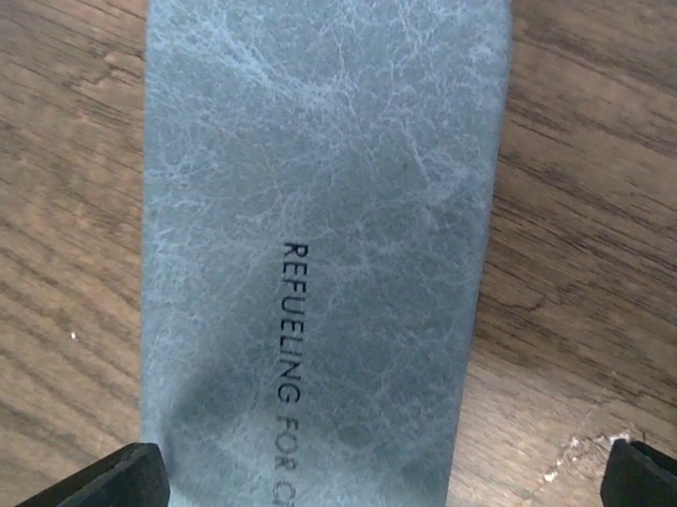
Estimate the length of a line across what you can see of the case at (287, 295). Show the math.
True size ≈ 6.4 cm
Opposite edges: (142, 294), (476, 298)
Size in the image = √((476 - 142)² + (298 - 294)²) = 334 px
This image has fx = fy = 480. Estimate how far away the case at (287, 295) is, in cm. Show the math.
Depth = focal length × true size / size in the image = 480 × 6.4 / 334 = 9.2 cm
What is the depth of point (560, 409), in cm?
12.0
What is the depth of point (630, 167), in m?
0.108
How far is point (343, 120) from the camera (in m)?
0.082
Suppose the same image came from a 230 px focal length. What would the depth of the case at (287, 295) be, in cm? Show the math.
Depth = focal length × true size / size in the image = 230 × 6.4 / 334 = 4.4 cm
